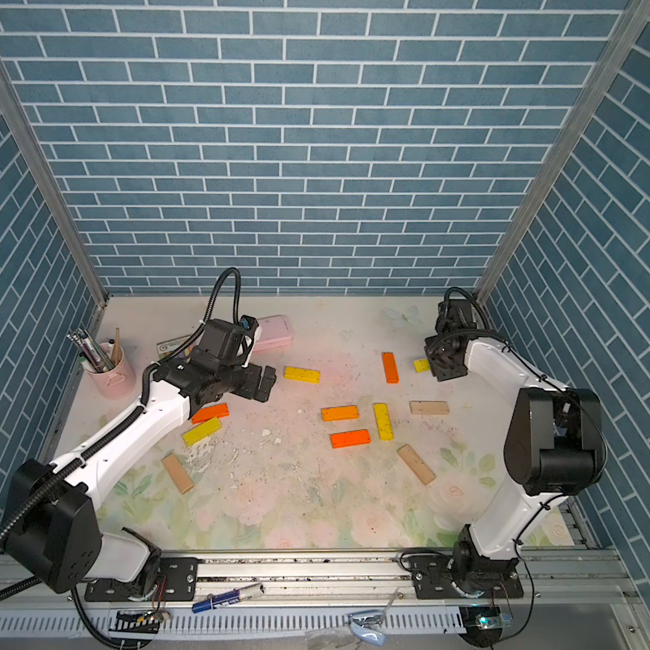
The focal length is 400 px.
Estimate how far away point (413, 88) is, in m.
0.822
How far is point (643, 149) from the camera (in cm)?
72.1
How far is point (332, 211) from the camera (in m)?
1.043
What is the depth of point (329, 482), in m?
0.876
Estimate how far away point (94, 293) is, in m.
1.230
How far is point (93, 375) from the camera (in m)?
0.942
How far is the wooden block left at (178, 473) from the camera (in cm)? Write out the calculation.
Physical span ≈ 9.4 cm
Endpoints: (166, 456), (189, 490)
Span in the image = √((189 − 166)² + (490 − 456)²) = 41 px
Depth = focal length × physical span / span in the image = 400 × 9.4 / 41 = 91.7 cm
